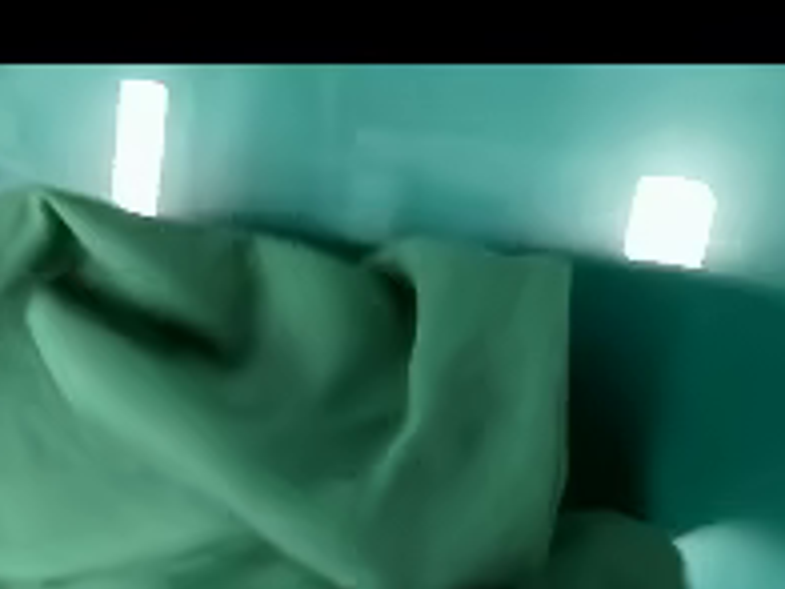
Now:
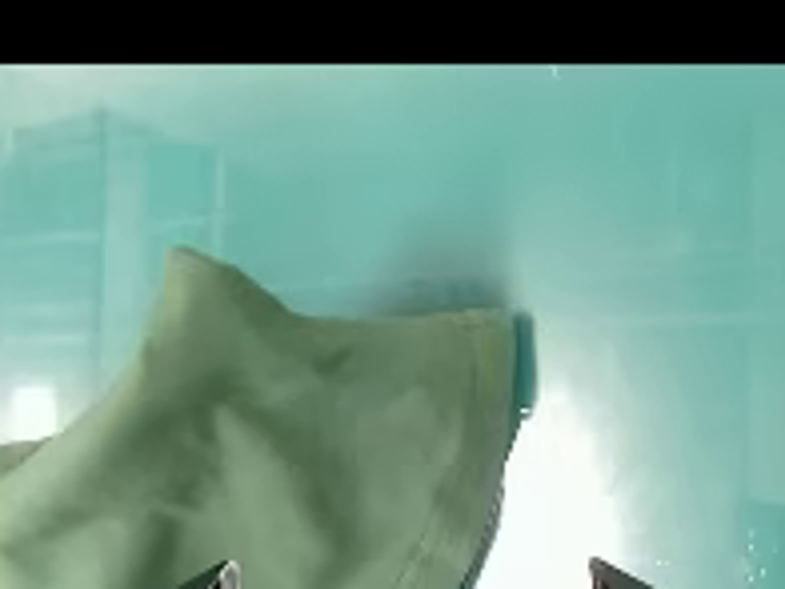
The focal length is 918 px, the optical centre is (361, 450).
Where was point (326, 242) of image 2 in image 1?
out of view
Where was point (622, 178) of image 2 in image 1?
out of view
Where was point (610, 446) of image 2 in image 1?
out of view
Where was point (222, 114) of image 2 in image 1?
out of view
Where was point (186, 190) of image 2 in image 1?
out of view
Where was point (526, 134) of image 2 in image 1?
out of view
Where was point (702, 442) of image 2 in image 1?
out of view
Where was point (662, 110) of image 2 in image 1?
out of view
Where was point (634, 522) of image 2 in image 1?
out of view
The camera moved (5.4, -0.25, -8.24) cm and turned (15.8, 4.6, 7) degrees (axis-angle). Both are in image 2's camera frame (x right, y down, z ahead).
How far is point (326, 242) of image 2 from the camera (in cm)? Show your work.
Same point in image 1: out of view, so can't triangulate
Depth by eye ≈ 37.7 cm
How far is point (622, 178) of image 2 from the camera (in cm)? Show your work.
Same point in image 1: out of view, so can't triangulate
Depth by eye ≈ 31.5 cm
